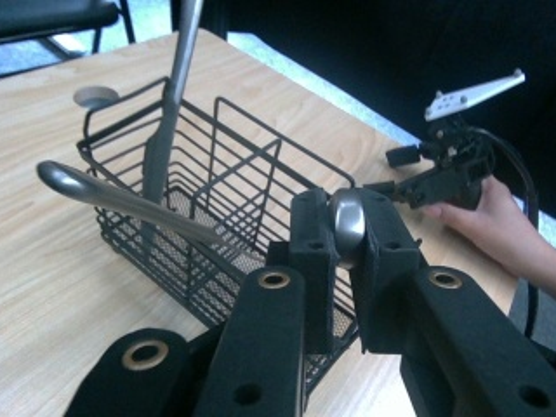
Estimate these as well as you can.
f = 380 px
1. Give me the depth of the metal utensil handle at 348,225.
Approximately 89 millimetres.
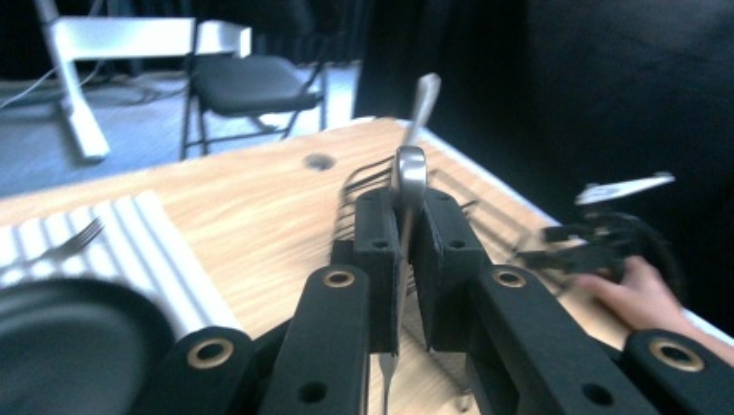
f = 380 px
2. Give me the depth of the knife at 407,185.
Approximately 92 millimetres.
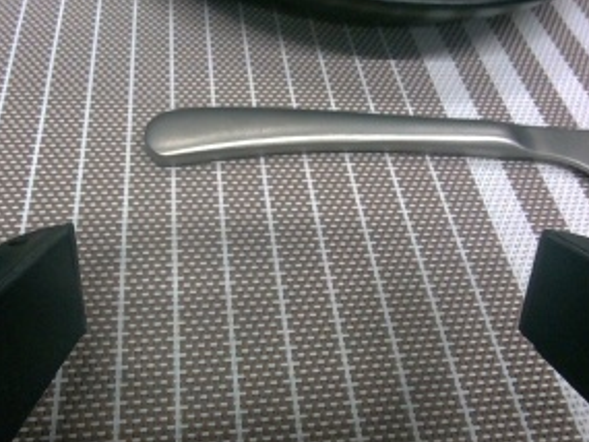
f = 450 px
3. Give me the depth of the surface at 501,440.
Approximately 102 millimetres.
